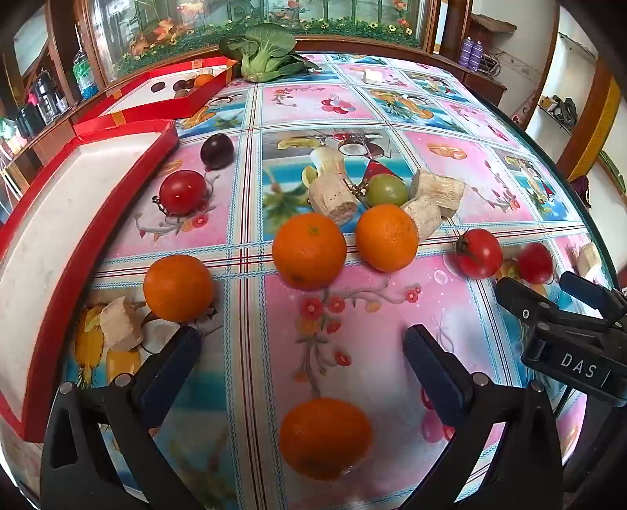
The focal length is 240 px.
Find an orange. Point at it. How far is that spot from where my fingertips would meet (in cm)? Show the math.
Where the fingertips would meet: pixel (301, 320), depth ≈ 13.1 cm
Orange: pixel (310, 245), depth ≈ 10.7 cm
Ahead = object depth - fingertip depth = 10.7 - 13.1 = -2.4 cm
Right of the fingertips ≈ 0.4 cm
Down from the fingertips ≈ -4.0 cm
Total distance = √(ahead² + right² + down²) = √((-2.4)² + 0.4² + (-4.0)²) = 4.7 cm
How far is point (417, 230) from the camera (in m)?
0.118
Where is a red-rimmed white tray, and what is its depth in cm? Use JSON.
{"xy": [127, 158], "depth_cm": 19.3}
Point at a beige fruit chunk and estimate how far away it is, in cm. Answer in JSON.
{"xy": [120, 323], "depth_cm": 9.1}
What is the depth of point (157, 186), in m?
0.174
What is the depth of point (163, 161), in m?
0.190
